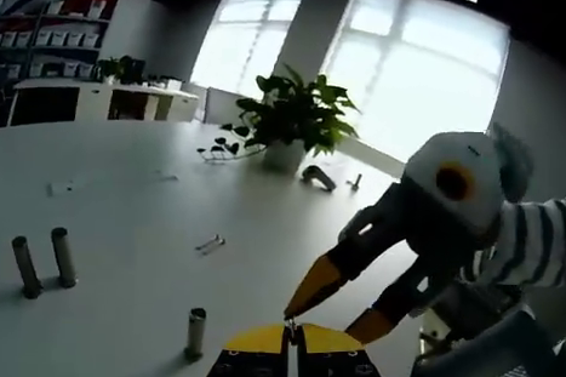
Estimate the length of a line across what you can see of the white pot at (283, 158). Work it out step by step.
True size ≈ 13.3 cm
Edge pixels: (264, 157), (303, 157)
Apparent size = 303 − 264 = 39 px
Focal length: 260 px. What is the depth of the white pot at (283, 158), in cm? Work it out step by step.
Distance = focal length × true size / apparent size = 260 × 13.3 / 39 = 88.7 cm
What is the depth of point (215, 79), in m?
3.351
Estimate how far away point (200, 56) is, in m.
3.469
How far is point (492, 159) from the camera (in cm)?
11.6
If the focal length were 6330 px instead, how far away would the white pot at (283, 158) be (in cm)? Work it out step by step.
Distance = focal length × true size / apparent size = 6330 × 13.3 / 39 = 2158.7 cm
